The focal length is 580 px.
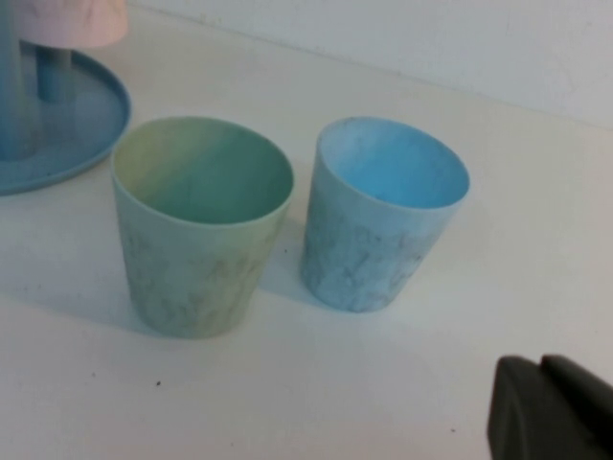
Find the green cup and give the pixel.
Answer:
(198, 221)

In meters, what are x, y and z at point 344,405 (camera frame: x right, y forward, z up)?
(0.019, 0.285, -0.080)

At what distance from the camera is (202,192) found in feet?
0.956

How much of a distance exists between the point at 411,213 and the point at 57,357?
0.571 ft

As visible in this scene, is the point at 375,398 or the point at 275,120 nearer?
the point at 375,398

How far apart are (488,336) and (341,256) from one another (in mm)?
112

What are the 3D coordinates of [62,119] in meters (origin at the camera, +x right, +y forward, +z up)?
(-0.164, 0.397, 0.084)

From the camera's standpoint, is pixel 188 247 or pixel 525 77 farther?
pixel 525 77

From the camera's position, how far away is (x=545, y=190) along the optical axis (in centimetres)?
47.3

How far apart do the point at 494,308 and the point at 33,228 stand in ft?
0.898

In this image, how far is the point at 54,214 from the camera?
1.096 feet

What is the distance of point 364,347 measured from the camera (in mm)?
314

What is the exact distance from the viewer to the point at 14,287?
0.291 meters

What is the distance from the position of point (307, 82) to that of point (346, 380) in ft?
1.018

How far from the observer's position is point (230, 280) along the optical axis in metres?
0.255

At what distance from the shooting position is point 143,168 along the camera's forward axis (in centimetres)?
26.5

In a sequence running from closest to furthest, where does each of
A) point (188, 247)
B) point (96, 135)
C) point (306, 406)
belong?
point (188, 247), point (306, 406), point (96, 135)

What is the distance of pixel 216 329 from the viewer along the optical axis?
0.290 metres
